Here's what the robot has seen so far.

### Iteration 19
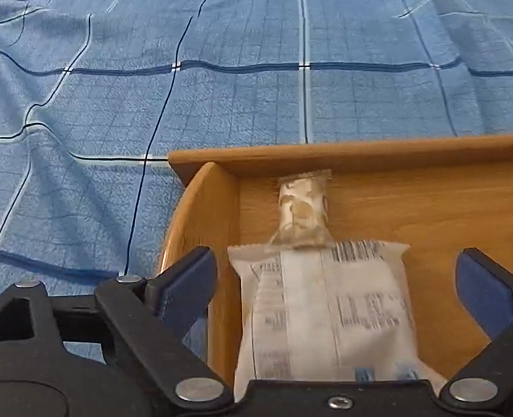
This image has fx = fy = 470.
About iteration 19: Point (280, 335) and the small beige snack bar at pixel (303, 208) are 7.6 centimeters apart.

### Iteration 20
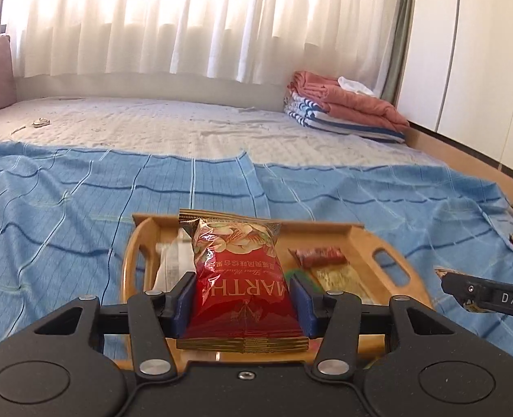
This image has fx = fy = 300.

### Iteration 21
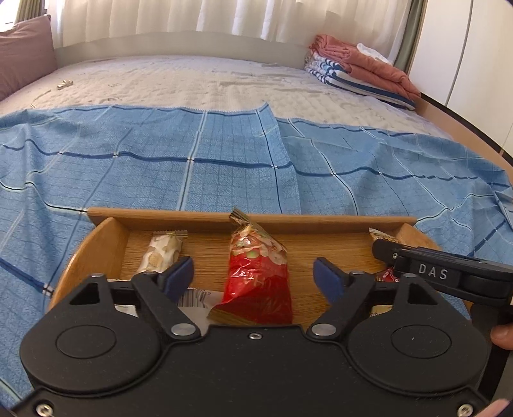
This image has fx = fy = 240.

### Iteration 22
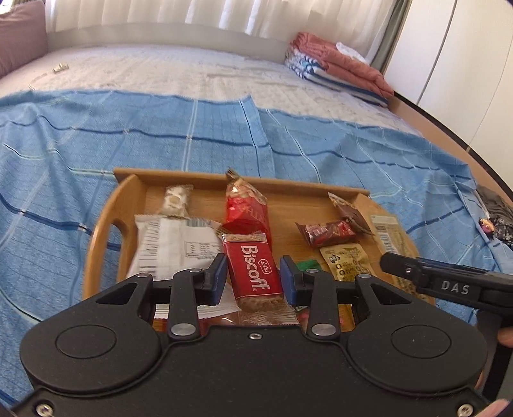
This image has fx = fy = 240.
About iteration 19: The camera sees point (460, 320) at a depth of 21.5 centimeters.

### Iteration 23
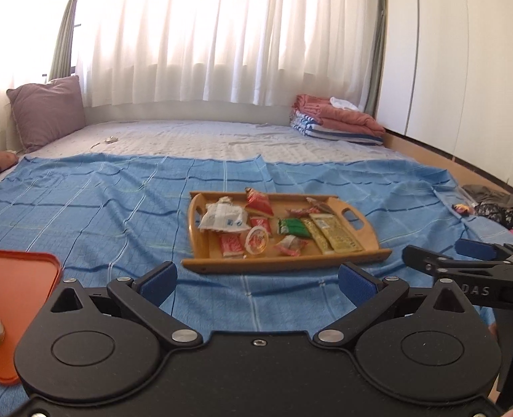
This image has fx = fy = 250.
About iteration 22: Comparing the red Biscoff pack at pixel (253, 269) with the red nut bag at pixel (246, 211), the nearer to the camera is the red Biscoff pack.
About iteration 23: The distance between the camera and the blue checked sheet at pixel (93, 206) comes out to 48.5 centimeters.
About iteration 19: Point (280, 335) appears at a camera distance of 18.1 centimeters.
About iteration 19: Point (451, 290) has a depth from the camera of 22.6 centimeters.
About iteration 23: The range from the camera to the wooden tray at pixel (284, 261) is 37.7 centimeters.
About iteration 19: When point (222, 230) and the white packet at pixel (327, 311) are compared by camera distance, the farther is point (222, 230).
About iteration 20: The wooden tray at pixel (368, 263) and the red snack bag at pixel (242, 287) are 34.7 centimeters apart.
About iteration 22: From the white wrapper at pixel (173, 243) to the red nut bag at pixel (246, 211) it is 7.7 centimeters.
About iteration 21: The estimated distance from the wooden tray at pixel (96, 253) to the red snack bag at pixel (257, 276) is 12.1 centimeters.
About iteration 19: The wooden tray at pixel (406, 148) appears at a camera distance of 27.4 centimeters.
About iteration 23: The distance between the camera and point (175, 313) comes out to 28.6 centimeters.
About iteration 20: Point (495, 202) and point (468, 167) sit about 39.9 centimeters from each other.
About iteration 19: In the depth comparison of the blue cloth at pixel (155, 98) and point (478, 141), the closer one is point (478, 141).
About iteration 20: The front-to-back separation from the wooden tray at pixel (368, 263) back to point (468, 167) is 63.5 centimeters.
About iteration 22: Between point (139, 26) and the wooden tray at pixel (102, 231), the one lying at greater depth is point (139, 26).
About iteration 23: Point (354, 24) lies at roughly 142.1 centimeters from the camera.
